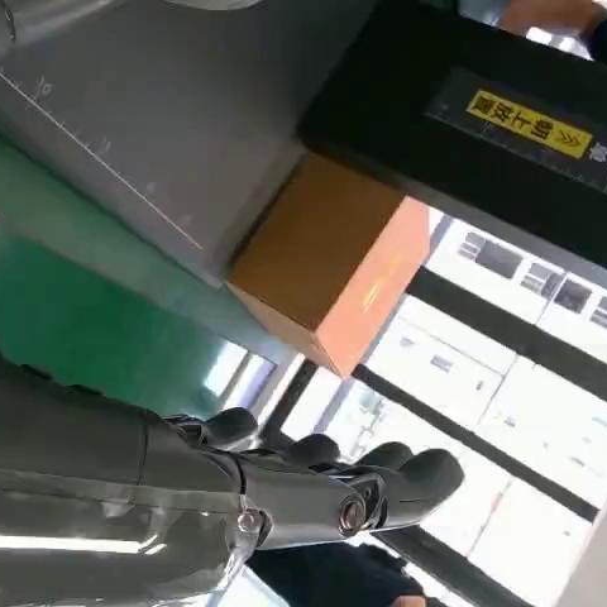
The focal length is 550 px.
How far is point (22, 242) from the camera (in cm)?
32.1
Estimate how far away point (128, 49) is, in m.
0.284
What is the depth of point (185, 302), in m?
0.502
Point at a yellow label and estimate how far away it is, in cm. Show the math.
Pixel: (514, 116)
Endpoints: (472, 100), (587, 147)
Apparent span = sqrt((587 - 472)^2 + (147 - 100)^2) = 124 px
Actual span: about 9.4 cm
Distance from the camera = focal length * actual span / apparent span = 550 * 9.4 / 124 = 41.7 cm
